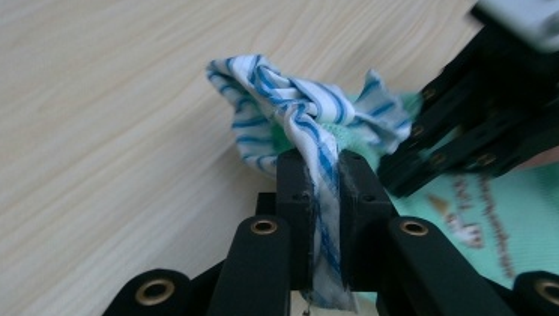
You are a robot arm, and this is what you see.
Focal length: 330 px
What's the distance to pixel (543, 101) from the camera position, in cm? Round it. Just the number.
14

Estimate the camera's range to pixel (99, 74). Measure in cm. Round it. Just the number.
24

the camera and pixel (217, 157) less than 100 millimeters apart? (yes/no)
no

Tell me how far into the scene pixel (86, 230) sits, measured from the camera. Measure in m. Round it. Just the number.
0.18

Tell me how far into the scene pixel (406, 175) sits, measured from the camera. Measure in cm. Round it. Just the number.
18

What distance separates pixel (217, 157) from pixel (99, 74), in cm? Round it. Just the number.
11

